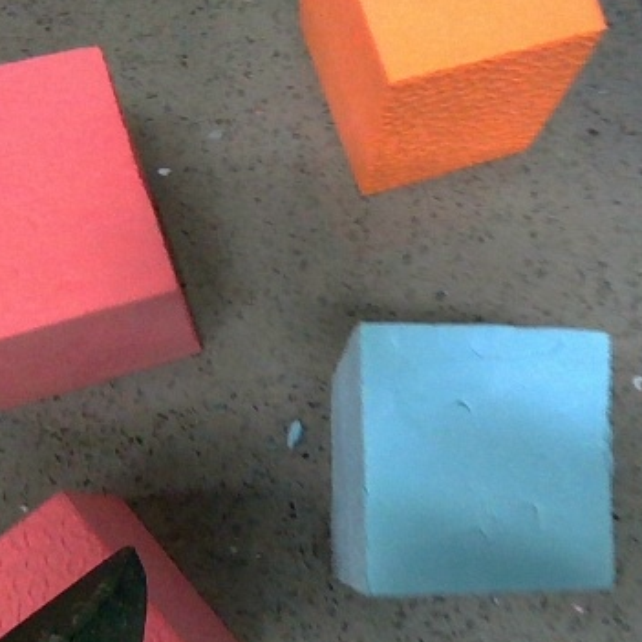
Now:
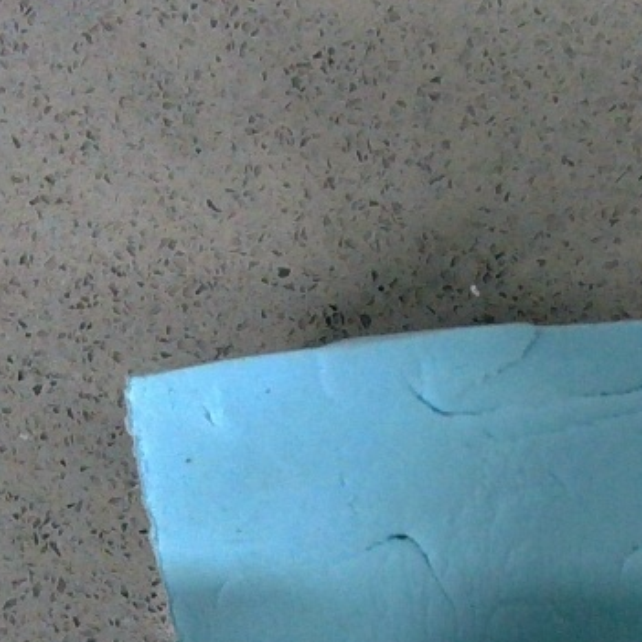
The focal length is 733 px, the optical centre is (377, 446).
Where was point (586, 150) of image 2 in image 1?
out of view
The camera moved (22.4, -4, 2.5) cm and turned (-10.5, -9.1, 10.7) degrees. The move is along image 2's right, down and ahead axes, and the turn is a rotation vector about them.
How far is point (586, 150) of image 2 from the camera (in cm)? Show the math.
In image 1: out of view, so can't triangulate
Depth by eye ≈ 19.0 cm
